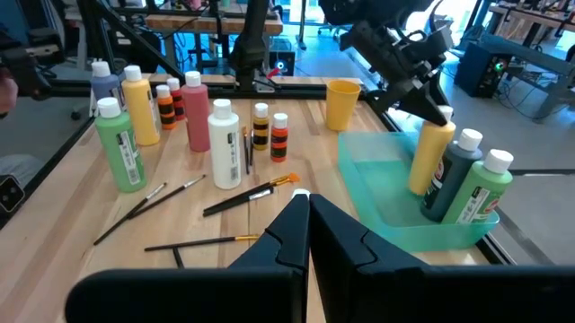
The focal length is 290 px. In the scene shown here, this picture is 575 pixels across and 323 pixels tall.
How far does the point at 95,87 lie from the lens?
551 mm

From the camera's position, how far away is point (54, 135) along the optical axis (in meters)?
2.049

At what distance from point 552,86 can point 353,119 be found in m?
3.051

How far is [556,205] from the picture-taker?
1807 millimetres

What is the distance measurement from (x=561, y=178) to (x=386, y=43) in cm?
242.5

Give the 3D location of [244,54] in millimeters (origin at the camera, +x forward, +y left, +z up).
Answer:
(757, 104, 273)

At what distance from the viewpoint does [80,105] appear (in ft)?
8.002

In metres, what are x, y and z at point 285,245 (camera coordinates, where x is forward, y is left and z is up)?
(0.067, 0.000, -0.020)

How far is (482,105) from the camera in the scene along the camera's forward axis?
117.79 inches

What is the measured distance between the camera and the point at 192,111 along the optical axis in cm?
55.8

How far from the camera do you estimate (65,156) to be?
0.572m

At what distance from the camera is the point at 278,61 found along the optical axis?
2382 mm

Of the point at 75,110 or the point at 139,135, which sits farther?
the point at 75,110

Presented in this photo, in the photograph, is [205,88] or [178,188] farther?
[205,88]

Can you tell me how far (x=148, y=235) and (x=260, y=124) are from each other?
293 mm

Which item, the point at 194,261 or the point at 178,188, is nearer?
the point at 194,261

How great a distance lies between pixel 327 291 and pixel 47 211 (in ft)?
1.779

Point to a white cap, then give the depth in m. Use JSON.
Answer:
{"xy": [446, 112], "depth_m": 0.453}
